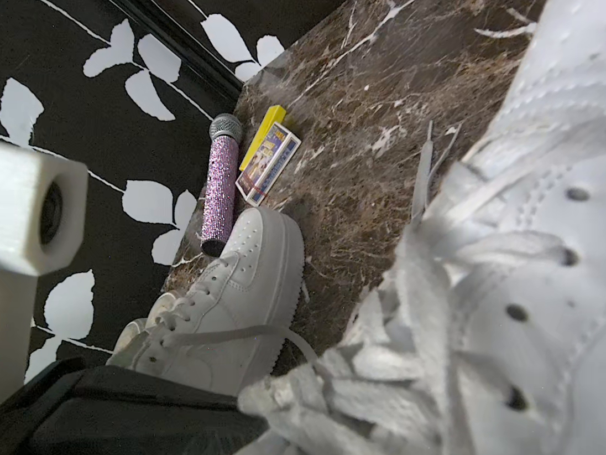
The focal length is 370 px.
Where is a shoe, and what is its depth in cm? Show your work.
Location: (244, 293)
Endpoints: (193, 284), (276, 360)
Apparent size = sqrt((276 - 193)^2 + (360 - 284)^2) = 113 px
True size ≈ 8.8 cm
Distance from the camera = focal length * true size / apparent size = 370 * 8.8 / 113 = 28.8 cm
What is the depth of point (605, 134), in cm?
7.6
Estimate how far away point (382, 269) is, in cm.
26.0
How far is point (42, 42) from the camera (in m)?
0.55
